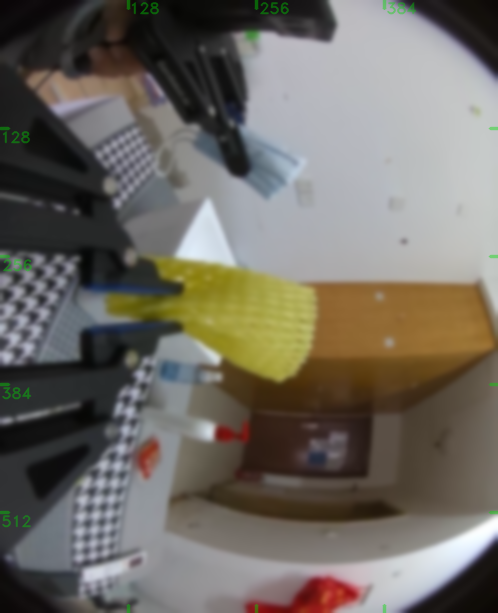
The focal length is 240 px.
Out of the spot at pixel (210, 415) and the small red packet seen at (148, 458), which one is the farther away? The spot at pixel (210, 415).
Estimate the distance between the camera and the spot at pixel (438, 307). 122.2 centimeters.
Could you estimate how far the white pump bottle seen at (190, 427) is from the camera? 34.0 centimeters.
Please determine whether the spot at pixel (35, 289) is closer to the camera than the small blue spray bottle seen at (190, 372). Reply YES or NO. YES.
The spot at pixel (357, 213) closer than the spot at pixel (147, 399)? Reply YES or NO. NO.
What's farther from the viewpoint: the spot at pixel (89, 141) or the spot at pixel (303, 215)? The spot at pixel (303, 215).
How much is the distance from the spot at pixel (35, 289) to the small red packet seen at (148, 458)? 34.0 centimeters.
